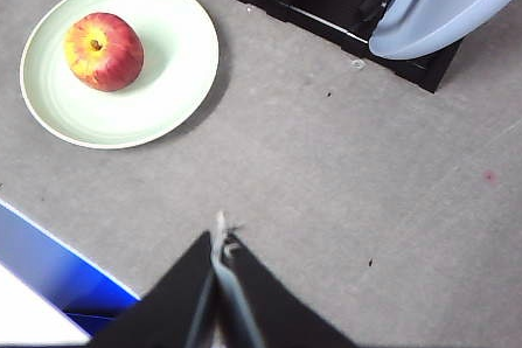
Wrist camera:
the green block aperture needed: Not in the image.
